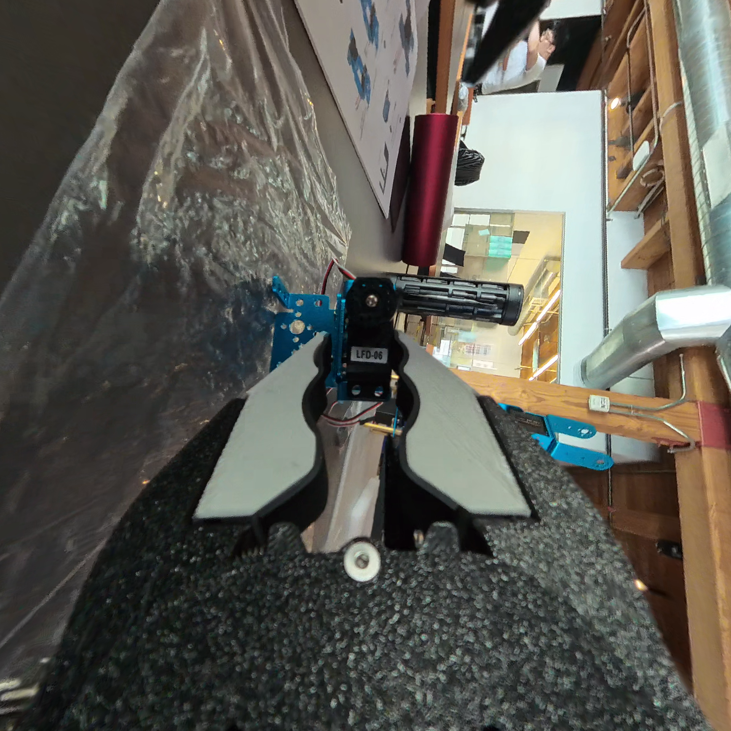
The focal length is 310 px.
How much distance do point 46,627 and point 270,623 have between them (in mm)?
82

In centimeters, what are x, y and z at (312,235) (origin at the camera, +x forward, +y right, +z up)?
(19.1, -3.3, 8.1)

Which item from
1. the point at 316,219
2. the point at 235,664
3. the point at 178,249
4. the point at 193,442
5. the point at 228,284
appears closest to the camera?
the point at 235,664

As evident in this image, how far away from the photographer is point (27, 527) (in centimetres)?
7.2

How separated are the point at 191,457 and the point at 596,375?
433.9 centimetres

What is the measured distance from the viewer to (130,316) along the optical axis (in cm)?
8.8

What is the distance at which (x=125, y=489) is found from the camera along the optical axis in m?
0.10

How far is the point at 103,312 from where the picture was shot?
81mm

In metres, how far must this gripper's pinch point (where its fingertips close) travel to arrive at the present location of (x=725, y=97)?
4.45

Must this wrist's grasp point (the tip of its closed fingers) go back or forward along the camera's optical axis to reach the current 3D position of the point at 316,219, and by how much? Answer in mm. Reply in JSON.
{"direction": "forward", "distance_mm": 41}

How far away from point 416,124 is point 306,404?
0.49 metres

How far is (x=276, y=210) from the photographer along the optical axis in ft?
0.49

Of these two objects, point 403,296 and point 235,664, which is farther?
point 403,296

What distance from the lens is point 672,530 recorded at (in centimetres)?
287.8

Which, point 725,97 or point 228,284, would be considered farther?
point 725,97

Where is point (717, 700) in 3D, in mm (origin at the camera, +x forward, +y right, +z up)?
(1860, 2133, -2033)

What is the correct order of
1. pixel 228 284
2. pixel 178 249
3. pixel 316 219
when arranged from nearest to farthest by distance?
pixel 178 249 < pixel 228 284 < pixel 316 219

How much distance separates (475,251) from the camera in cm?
494.8

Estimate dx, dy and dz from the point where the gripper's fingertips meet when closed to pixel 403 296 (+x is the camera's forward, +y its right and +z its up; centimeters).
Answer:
(27.1, 5.4, 8.1)

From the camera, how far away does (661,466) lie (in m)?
3.49

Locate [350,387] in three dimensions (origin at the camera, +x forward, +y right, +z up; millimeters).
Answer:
(132, -6, -9)

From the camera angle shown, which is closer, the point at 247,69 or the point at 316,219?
the point at 247,69

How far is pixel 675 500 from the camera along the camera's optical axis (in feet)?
10.52

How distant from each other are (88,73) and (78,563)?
0.12 metres

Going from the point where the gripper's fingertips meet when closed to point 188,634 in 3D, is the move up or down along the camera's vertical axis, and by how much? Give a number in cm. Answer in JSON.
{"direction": "down", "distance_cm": 5.3}

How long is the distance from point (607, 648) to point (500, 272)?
5.40 m

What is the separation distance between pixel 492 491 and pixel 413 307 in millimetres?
382
